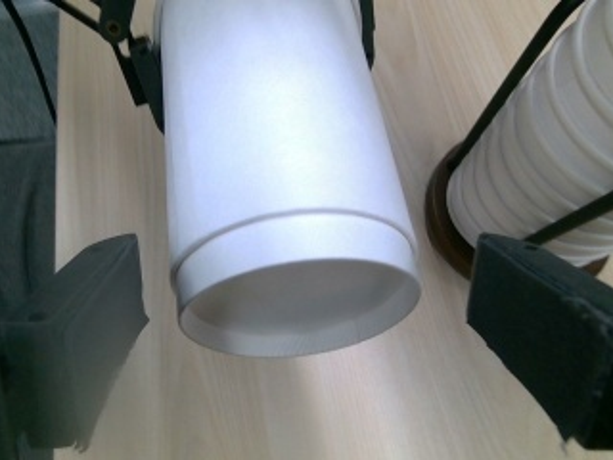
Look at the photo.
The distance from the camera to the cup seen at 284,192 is 9.0 cm.
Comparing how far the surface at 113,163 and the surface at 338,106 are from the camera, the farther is the surface at 113,163.
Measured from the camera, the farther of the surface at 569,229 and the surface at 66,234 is the surface at 66,234.
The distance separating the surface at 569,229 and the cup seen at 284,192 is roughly 14.4 cm.
